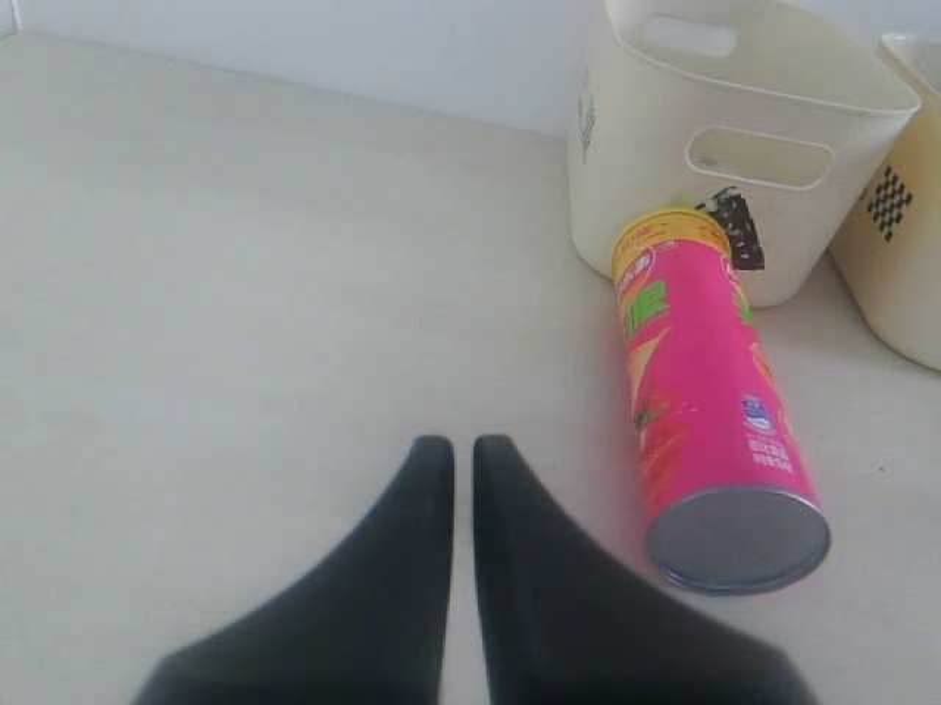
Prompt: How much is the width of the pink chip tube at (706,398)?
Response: About 2.4 inches

